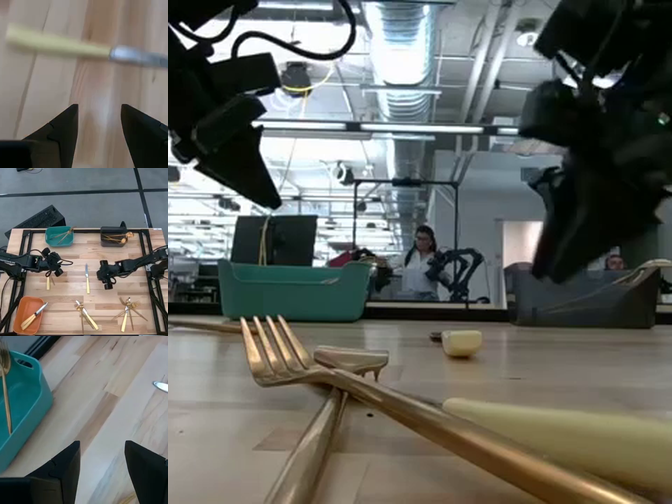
- Give me the range from the camera to the table at (101, 462).
A. 14.3cm
B. 22.5cm
- B
- Give me the range from the camera to the spot at (165, 365).
A. 44.3cm
B. 27.2cm
- B
- Give me the range from the camera to the spot at (92, 402).
A. 85.8cm
B. 48.6cm
C. 27.5cm
- C
- Give me the range from the camera to the spot at (83, 348).
A. 34.5cm
B. 17.2cm
- A
- Give me the range from the camera to the spot at (68, 385).
A. 30.7cm
B. 15.0cm
- A
- Give me the range from the camera to the spot at (18, 443).
A. 2.6cm
B. 11.7cm
C. 5.6cm
D. 24.7cm
- D
- From the camera, how far is the spot at (88, 439)?
A. 12.4cm
B. 24.6cm
- B
